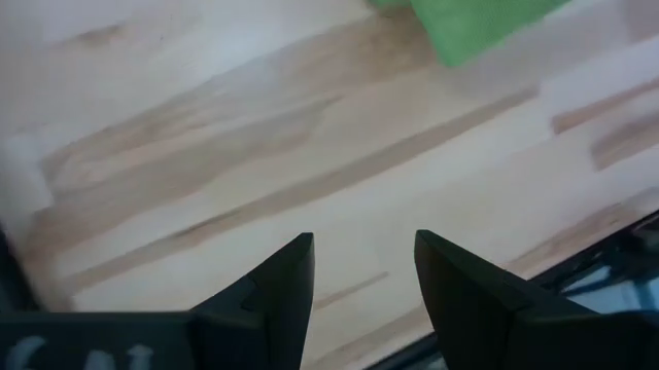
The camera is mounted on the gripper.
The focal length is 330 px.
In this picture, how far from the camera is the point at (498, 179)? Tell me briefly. 10.2 inches.
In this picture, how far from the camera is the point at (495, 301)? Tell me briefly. 2.4 inches.
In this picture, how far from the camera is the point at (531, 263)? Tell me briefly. 10.5 inches.
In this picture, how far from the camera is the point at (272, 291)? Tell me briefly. 2.6 inches.
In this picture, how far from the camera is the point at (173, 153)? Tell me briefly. 8.4 inches.
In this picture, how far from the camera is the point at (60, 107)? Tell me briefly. 7.9 inches.
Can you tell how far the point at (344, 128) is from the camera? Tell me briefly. The point at (344, 128) sits about 9.2 inches away.
